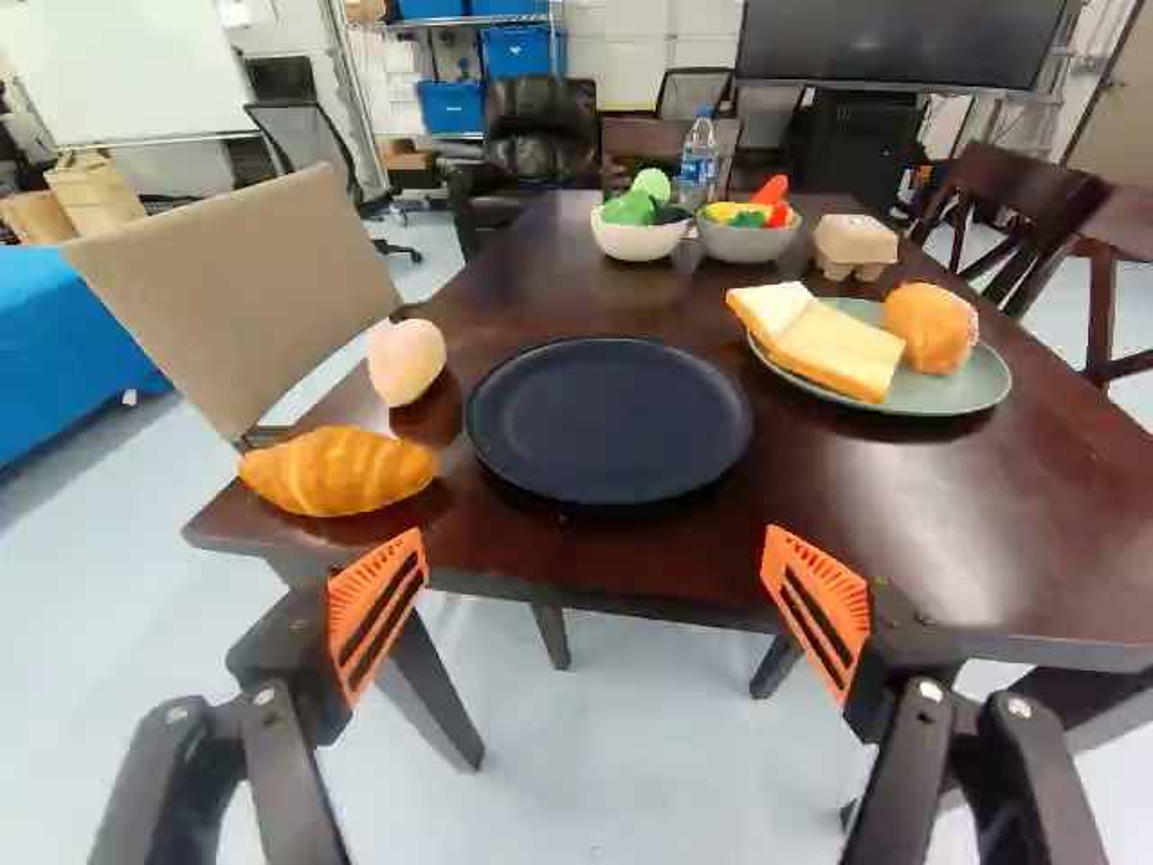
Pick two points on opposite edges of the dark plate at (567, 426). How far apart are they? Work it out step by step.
Real span ~ 24.4 cm
Opposite edges: (463, 426), (752, 426)
Apparent span = 752 - 463 = 289 px
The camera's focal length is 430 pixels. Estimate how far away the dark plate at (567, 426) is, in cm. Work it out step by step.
Distance = focal length * real span / apparent span = 430 * 24.4 / 289 = 36.3 cm
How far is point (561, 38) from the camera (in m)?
2.885
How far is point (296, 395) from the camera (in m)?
1.778
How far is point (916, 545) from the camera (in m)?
0.289
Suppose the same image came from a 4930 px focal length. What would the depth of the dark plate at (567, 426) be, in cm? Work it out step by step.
Distance = focal length * real span / apparent span = 4930 * 24.4 / 289 = 416.2 cm
